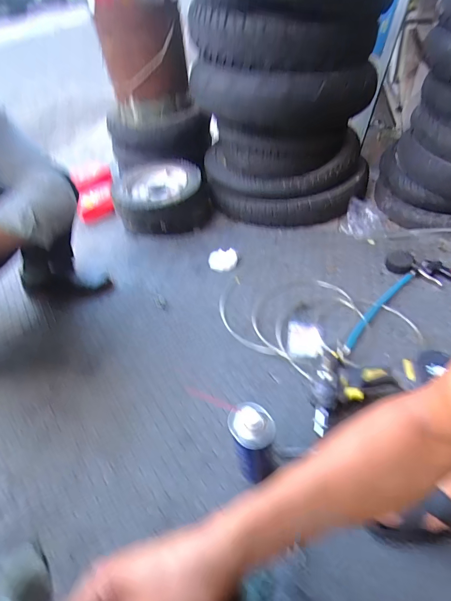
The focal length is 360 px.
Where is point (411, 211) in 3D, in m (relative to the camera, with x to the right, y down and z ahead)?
(0.570, -0.274, 1.115)

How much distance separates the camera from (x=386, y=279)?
3.218 feet

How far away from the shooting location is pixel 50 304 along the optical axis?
1.063m

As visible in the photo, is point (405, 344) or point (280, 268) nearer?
point (405, 344)

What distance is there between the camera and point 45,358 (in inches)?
35.78

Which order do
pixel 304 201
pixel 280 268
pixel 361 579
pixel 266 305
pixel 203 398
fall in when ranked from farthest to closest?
pixel 304 201 → pixel 280 268 → pixel 266 305 → pixel 203 398 → pixel 361 579

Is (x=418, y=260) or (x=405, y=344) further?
(x=418, y=260)

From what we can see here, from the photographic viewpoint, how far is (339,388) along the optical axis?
70.5 centimetres

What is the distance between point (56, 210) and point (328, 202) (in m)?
0.880

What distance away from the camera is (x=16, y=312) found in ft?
3.529

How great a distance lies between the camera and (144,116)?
135.7 centimetres

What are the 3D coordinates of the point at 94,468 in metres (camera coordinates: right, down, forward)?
(-0.253, 0.324, 0.699)

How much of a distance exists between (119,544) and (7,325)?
716 mm

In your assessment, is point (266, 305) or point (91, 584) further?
point (266, 305)

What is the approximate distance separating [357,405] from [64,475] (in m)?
0.582

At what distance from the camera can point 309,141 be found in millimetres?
1242

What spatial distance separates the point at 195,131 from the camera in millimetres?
1428

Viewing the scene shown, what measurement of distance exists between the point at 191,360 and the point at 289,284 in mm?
360

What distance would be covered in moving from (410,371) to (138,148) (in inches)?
49.49

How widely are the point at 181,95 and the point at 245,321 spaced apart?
3.334ft

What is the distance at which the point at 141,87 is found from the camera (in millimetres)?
1279

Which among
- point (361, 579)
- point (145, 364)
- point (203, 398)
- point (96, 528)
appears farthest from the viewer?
point (145, 364)

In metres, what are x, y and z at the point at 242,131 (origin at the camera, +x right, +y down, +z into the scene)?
(0.056, -0.550, 1.186)
